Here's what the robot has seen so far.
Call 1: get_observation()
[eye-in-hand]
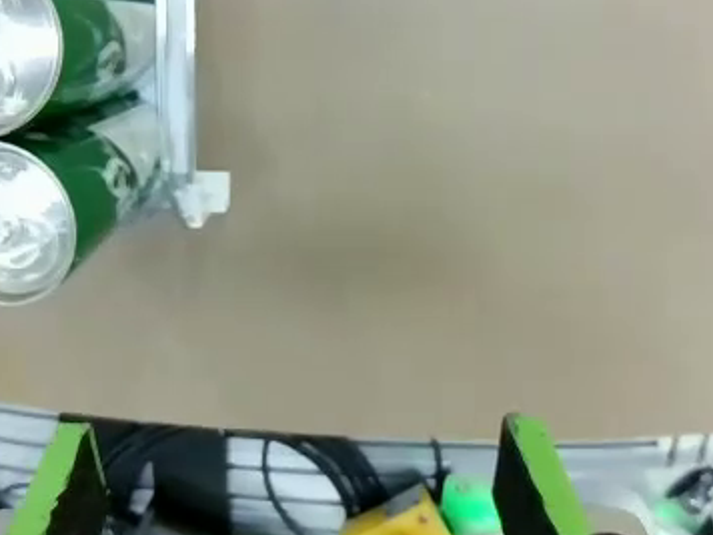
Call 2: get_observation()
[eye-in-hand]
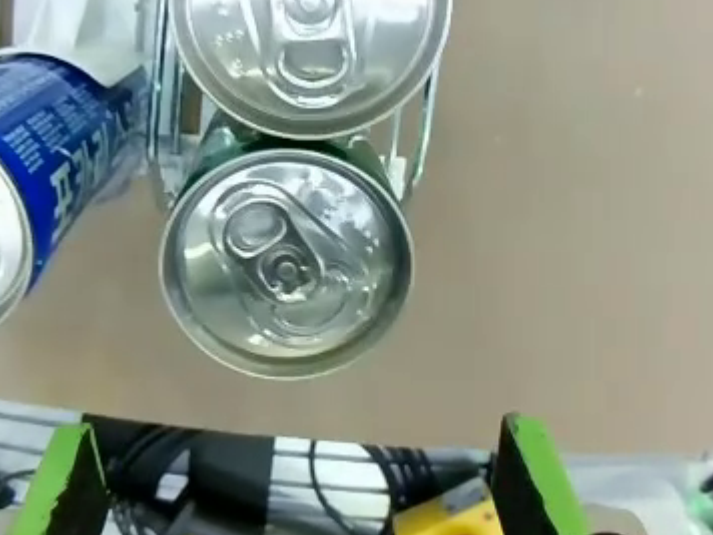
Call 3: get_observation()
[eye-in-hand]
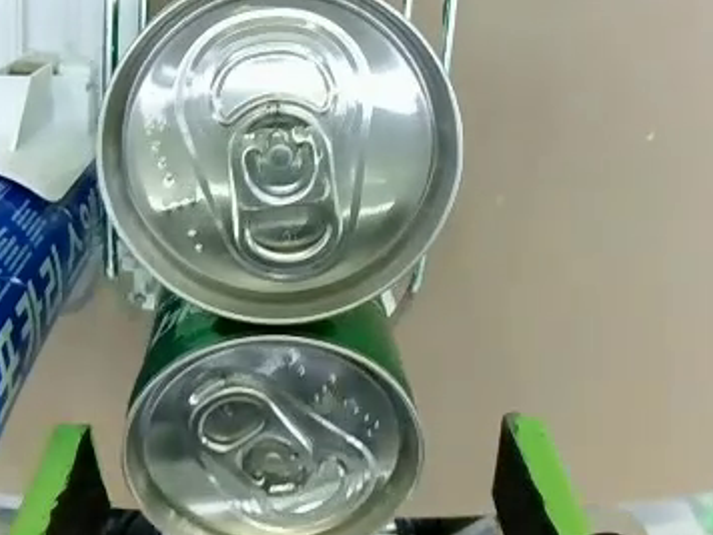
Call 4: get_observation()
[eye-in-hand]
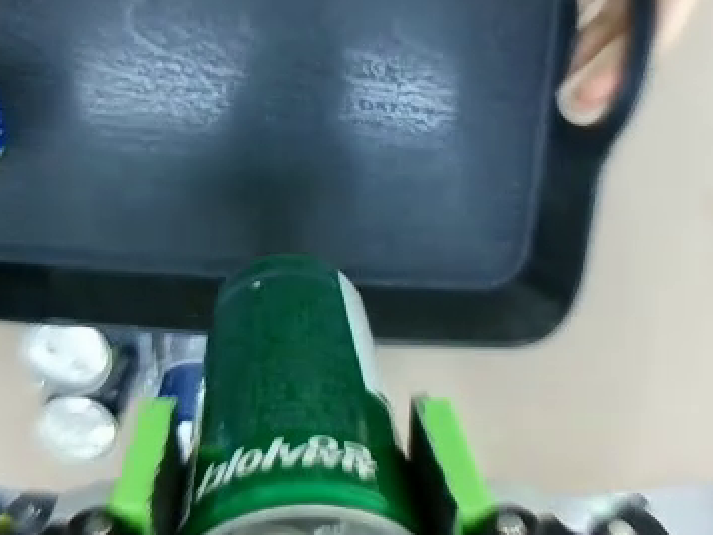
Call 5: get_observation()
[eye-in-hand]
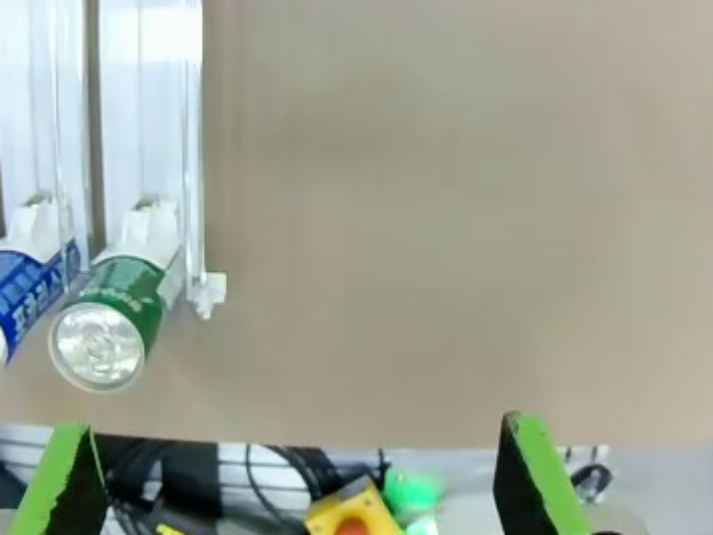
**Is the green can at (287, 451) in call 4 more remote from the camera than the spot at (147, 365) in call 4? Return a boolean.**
False

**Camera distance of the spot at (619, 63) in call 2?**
Measured from the camera, the spot at (619, 63) in call 2 is 10.9 inches away.

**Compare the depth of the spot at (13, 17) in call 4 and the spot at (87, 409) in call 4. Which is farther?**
Between the spot at (87, 409) in call 4 and the spot at (13, 17) in call 4, the one that lies farther from the camera is the spot at (87, 409) in call 4.

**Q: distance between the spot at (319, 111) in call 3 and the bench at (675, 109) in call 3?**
The 3D distance between the spot at (319, 111) in call 3 and the bench at (675, 109) in call 3 comes to 8.1 inches.

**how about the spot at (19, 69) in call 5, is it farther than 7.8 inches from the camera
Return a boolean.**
True

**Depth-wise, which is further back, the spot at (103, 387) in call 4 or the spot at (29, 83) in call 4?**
Of the spot at (103, 387) in call 4 and the spot at (29, 83) in call 4, the one sitting further away is the spot at (103, 387) in call 4.

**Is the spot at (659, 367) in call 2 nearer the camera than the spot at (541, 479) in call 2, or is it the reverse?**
In the comparison between the spot at (659, 367) in call 2 and the spot at (541, 479) in call 2, the closer to the camera is the spot at (541, 479) in call 2.

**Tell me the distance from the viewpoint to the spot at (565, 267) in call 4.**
By my estimate, the spot at (565, 267) in call 4 is 13.5 inches from the camera.

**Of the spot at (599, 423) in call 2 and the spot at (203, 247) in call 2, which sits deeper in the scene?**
In terms of distance to the camera, between the spot at (599, 423) in call 2 and the spot at (203, 247) in call 2 the larger belongs to the spot at (599, 423) in call 2.

